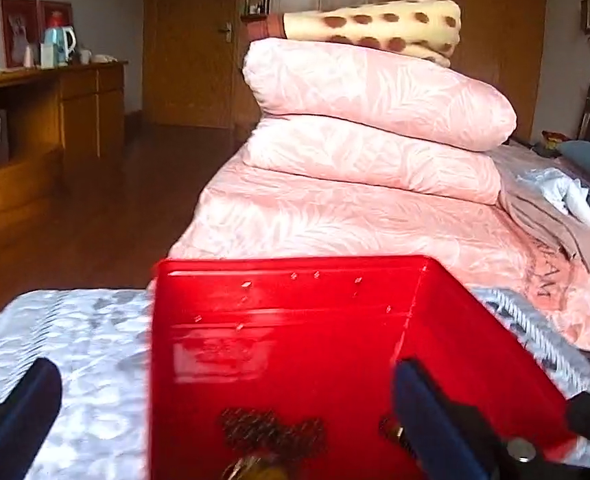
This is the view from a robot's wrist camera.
**Let me check the distance from the point at (311,21) to the point at (149,18).
A) 195.4 cm B) 335.9 cm**
B)

**Checking: how far is the point at (141,94) from my camera right now?
A) 374.2 cm B) 234.3 cm**
A)

**Nearer to camera: the point at (149,18), or the point at (311,21)?
A) the point at (149,18) B) the point at (311,21)**
B)

**Work out how far the point at (431,23) is from the camera's viewpoint.
A) 54.0 cm B) 87.3 cm**
B)

**Please report the distance between the lens and the point at (138,314).
A) 35.0 cm B) 75.1 cm**
A)

**How far away does the point at (297,307) sit from the point where this was shot?
A) 15.0 cm B) 23.3 cm C) 36.3 cm D) 56.6 cm**
C)

**Is the point at (219,154) in excess of 220 cm from the lens?
A) Yes B) No**
A)

